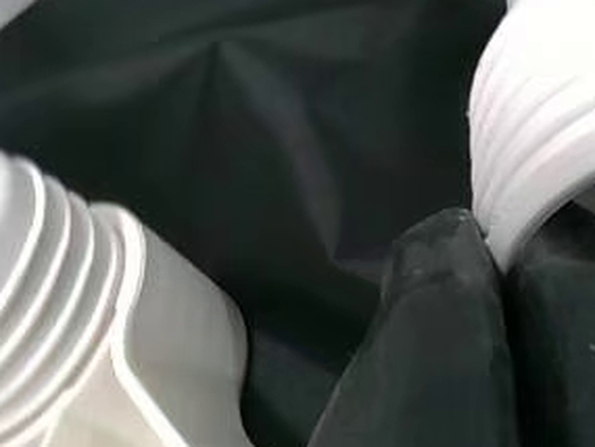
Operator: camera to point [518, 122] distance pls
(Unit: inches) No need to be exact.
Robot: about 3in
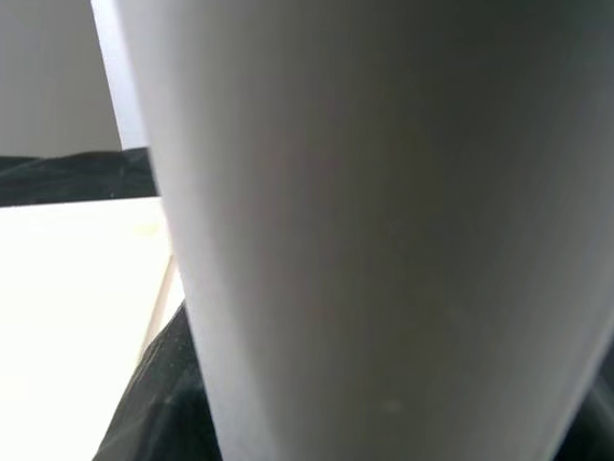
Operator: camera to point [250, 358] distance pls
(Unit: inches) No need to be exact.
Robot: about 2in
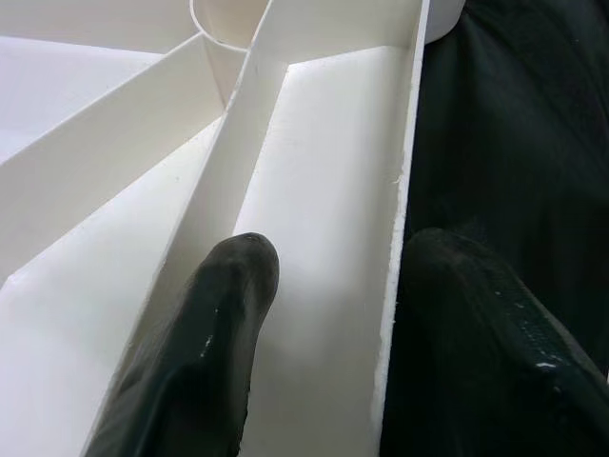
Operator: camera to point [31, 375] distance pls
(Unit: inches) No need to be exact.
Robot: about 5in
